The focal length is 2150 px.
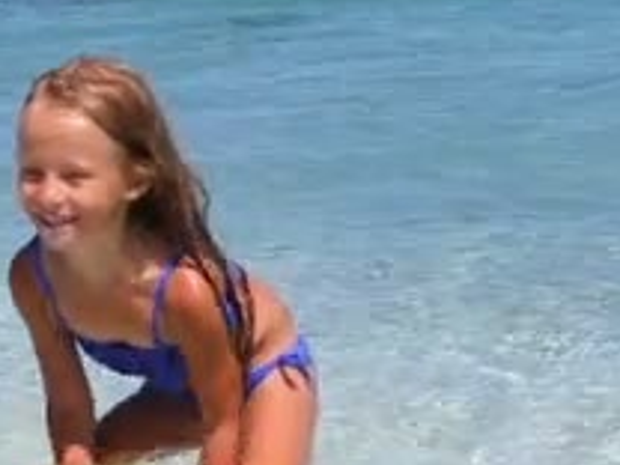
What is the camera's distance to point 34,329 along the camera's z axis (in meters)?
3.99

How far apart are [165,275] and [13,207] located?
436cm

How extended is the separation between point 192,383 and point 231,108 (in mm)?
6967

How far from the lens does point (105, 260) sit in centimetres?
370

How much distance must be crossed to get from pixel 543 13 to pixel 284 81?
4.23 metres

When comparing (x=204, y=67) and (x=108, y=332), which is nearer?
(x=108, y=332)

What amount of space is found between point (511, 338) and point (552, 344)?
14 centimetres

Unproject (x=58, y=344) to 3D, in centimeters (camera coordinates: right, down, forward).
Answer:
(-46, 21, 397)

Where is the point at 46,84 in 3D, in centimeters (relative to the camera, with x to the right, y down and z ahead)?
(-43, -24, 352)

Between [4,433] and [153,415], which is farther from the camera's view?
[4,433]

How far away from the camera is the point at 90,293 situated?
3791 mm

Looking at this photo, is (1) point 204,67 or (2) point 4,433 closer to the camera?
(2) point 4,433

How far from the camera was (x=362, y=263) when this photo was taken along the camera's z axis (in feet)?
22.0

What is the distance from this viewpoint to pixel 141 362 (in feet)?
13.0

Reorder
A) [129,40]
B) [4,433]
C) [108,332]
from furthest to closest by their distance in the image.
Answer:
[129,40] → [4,433] → [108,332]

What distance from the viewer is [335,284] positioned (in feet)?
21.1

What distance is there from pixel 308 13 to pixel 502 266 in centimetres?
1034

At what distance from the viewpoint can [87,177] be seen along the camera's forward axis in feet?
11.6

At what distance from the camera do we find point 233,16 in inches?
658

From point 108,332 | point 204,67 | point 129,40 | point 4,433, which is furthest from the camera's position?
point 129,40

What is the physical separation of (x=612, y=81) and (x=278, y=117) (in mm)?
1917

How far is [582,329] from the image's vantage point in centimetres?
570

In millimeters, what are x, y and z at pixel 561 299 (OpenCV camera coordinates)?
(713, 190, 6078)
